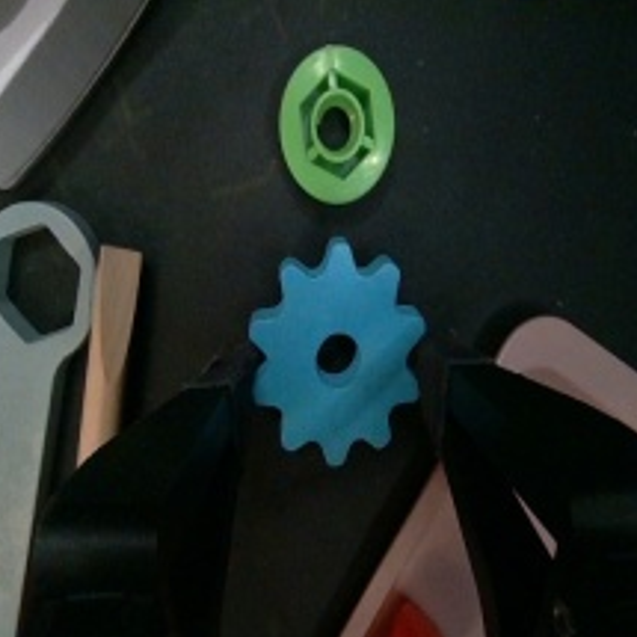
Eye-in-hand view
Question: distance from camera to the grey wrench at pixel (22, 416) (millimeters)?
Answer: 139 millimeters

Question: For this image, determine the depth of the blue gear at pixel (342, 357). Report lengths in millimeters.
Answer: 151 millimeters

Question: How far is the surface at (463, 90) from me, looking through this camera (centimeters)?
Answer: 14.8 centimeters

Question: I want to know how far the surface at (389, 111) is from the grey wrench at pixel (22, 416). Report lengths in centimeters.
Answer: 12.9 centimeters

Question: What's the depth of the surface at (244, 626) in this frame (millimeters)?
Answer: 159 millimeters

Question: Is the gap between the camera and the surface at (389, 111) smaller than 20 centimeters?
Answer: yes

